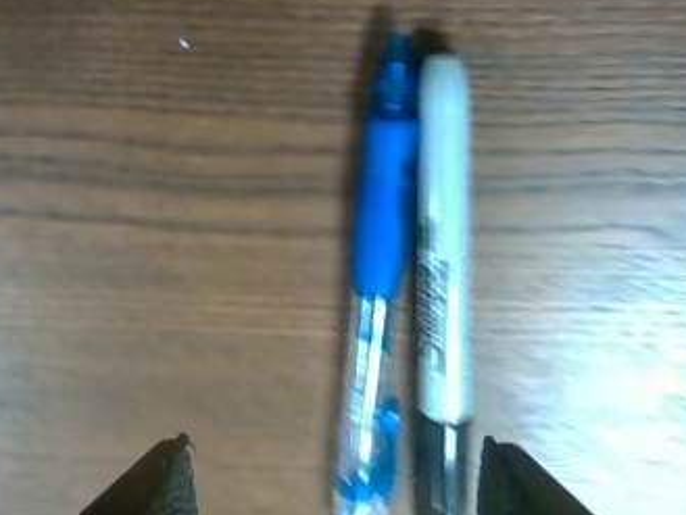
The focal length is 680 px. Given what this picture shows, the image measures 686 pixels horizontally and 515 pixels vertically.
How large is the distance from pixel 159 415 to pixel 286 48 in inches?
4.13

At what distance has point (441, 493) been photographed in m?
0.176

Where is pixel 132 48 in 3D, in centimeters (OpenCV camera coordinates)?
(-4.6, -4.5, 14.5)

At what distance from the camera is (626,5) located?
135 mm

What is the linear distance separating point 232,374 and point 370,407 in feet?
0.121

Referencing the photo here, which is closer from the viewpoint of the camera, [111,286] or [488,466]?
[488,466]

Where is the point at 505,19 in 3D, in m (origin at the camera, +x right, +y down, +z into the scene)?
(0.034, -0.049, 0.138)

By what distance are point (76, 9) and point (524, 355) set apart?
13.2cm

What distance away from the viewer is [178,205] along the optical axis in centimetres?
15.9

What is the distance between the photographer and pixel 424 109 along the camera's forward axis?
0.142 metres

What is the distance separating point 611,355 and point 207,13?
0.413 ft

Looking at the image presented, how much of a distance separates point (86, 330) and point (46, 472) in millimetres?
52

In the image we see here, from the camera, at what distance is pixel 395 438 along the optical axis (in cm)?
18.3

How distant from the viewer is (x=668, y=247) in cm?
15.7

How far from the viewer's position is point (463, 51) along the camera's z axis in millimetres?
141

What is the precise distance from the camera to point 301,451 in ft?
0.618

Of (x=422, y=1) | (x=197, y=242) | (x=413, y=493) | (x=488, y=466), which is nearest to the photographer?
(x=488, y=466)

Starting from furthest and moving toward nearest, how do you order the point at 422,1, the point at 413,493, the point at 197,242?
the point at 413,493, the point at 197,242, the point at 422,1

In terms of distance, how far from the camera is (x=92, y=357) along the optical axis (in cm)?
17.9

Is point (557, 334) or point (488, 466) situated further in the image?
point (557, 334)

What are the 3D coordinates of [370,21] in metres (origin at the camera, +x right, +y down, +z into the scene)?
(0.006, -0.049, 0.139)

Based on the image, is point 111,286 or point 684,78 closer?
point 684,78

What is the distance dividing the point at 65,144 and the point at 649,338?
14.8cm
